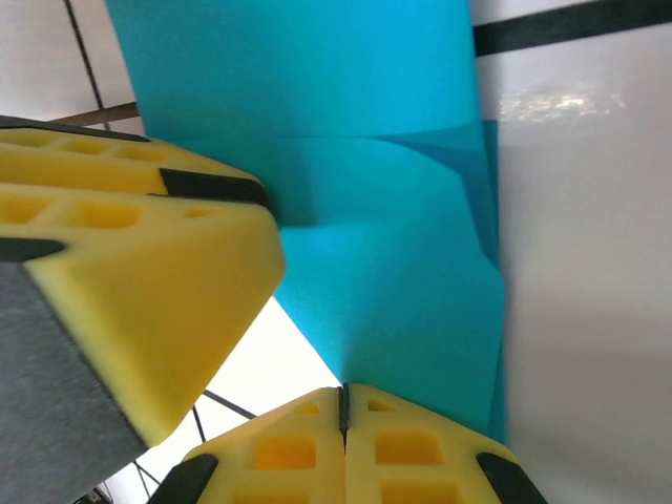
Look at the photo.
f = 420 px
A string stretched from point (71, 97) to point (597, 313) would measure 6.2 inches.
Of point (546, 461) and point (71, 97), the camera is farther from point (71, 97).
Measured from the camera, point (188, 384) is 2.6 inches away.
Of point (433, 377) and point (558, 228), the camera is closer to point (558, 228).
